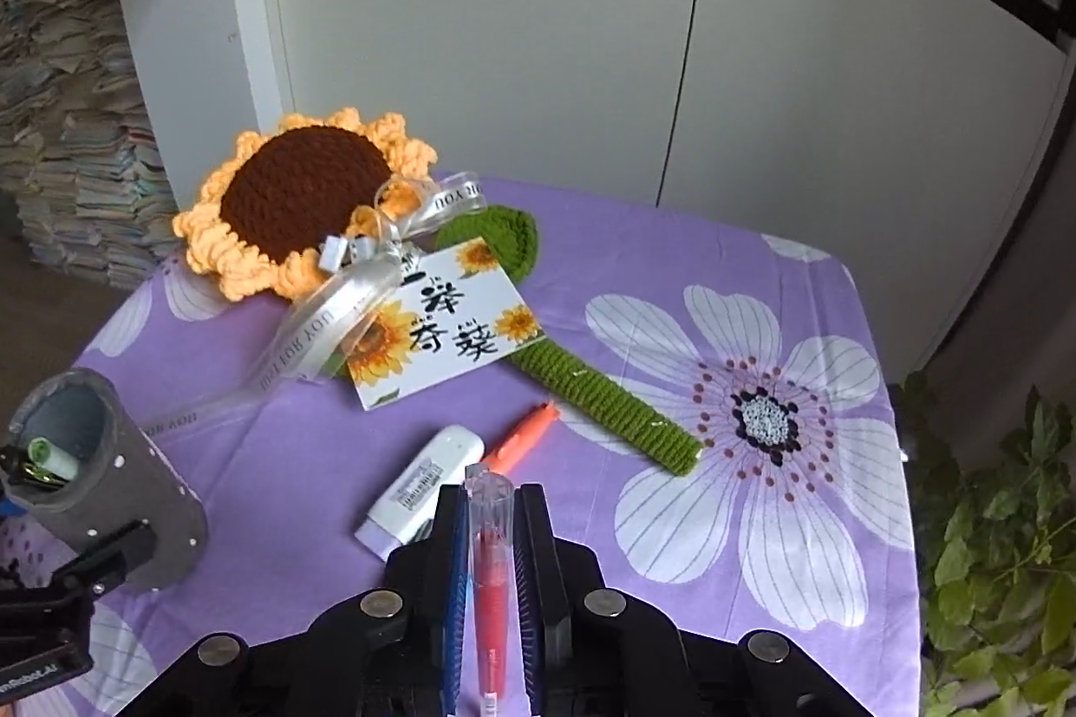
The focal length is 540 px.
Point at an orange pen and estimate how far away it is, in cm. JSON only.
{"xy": [515, 447], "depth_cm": 27.2}
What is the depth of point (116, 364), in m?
0.32
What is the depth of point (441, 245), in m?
0.35
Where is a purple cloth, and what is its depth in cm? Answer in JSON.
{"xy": [736, 329], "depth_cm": 34.7}
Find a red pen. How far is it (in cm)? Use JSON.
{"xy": [491, 494], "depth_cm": 11.5}
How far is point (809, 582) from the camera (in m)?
0.23
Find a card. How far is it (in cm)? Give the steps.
Location: (457, 314)
Opposite edges: (356, 347), (514, 285)
Apparent span = √((514 - 356)² + (347 - 285)²) = 170 px
Physical span ≈ 10.0 cm
Depth = focal length × physical span / apparent span = 540 × 10.0 / 170 = 31.8 cm
